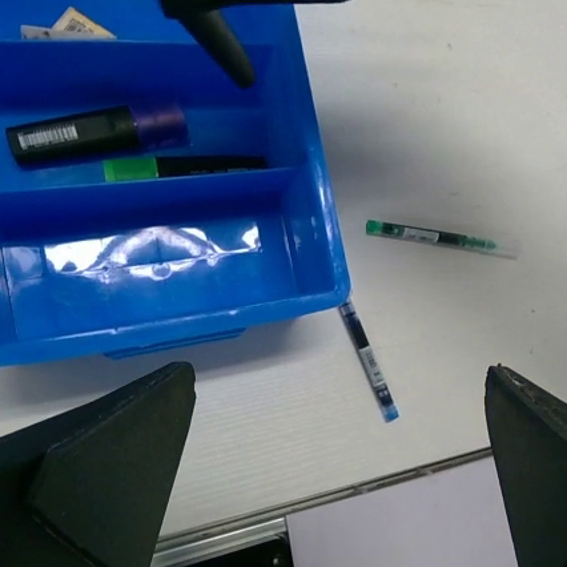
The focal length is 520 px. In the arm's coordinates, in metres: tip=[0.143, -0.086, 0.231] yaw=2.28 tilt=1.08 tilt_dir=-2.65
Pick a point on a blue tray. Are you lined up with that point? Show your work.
Blue tray: at (68, 264)
Spot straight below the gripper: (227, 387)
Offset right in the picture ≈ -0.103 m
Offset up in the picture ≈ 0.077 m
Picture right, in the arm's axes = (cos(yaw), sin(yaw)) = (cos(2.28), sin(2.28)) = (-0.651, 0.759)
Picture up, in the arm's axes = (-sin(yaw), cos(yaw)) = (-0.759, -0.651)
Move = offset right · picture right + offset up · picture up = -0.103 · (-0.651, 0.759) + 0.077 · (-0.759, -0.651) = (0.009, -0.128) m
Target = tip + move = (0.143, -0.086) + (0.009, -0.128) = (0.152, -0.214) m
Distance to move = √(0.009² + (-0.128)²) = 0.128 m
Lined up (within 0.02 m)? 0.128 ≥ 0.02, so no
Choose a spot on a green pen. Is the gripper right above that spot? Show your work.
Green pen: at (376, 228)
Spot straight below the gripper: (227, 387)
Offset right in the picture ≈ 0.106 m
Offset up in the picture ≈ 0.122 m
Picture right, in the arm's axes = (cos(yaw), sin(yaw)) = (cos(2.28), sin(2.28)) = (-0.651, 0.759)
Picture up, in the arm's axes = (-sin(yaw), cos(yaw)) = (-0.759, -0.651)
Move = offset right · picture right + offset up · picture up = 0.106 · (-0.651, 0.759) + 0.122 · (-0.759, -0.651) = (-0.162, 0.001) m
Target = tip + move = (0.143, -0.086) + (-0.162, 0.001) = (-0.019, -0.085) m
Distance to move = √((-0.162)² + 0.001²) = 0.162 m
Lined up (within 0.02 m)? 0.162 ≥ 0.02, so no
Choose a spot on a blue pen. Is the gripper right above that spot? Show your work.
Blue pen: at (358, 330)
Spot straight below the gripper: (227, 387)
Offset right in the picture ≈ 0.093 m
Offset up in the picture ≈ 0.043 m
Picture right, in the arm's axes = (cos(yaw), sin(yaw)) = (cos(2.28), sin(2.28)) = (-0.651, 0.759)
Picture up, in the arm's axes = (-sin(yaw), cos(yaw)) = (-0.759, -0.651)
Move = offset right · picture right + offset up · picture up = 0.093 · (-0.651, 0.759) + 0.043 · (-0.759, -0.651) = (-0.093, 0.043) m
Target = tip + move = (0.143, -0.086) + (-0.093, 0.043) = (0.050, -0.043) m
Distance to move = √((-0.093)² + 0.043²) = 0.102 m
Lined up (within 0.02 m)? 0.102 ≥ 0.02, so no
